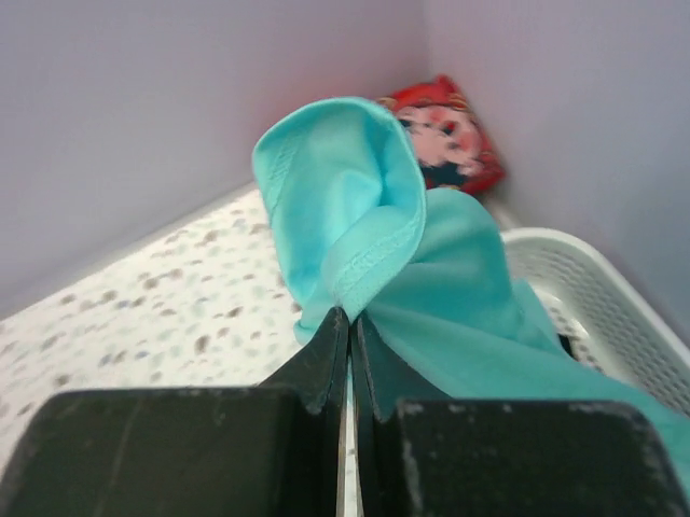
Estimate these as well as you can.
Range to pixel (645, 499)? 2.9 cm
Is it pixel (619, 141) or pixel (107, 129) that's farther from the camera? Pixel (107, 129)
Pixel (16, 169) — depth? 51.3 cm
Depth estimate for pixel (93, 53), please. 44.4 cm
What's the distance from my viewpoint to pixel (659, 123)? 28.2 cm
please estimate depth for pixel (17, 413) 58.2 cm
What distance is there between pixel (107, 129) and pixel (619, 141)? 54.9 cm
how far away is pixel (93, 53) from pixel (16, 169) 18.7 cm
